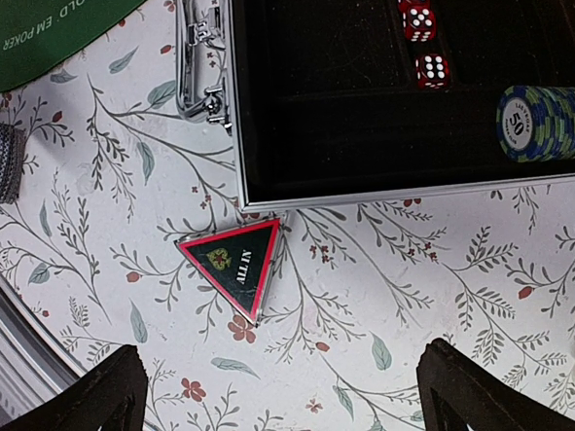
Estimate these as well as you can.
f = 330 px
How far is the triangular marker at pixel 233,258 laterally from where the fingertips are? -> 25 mm to the left
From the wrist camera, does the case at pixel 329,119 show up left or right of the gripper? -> Right
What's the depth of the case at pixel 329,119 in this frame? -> About 166 mm
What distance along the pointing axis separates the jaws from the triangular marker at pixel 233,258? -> About 82 mm
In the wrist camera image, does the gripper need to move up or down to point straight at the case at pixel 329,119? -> Up
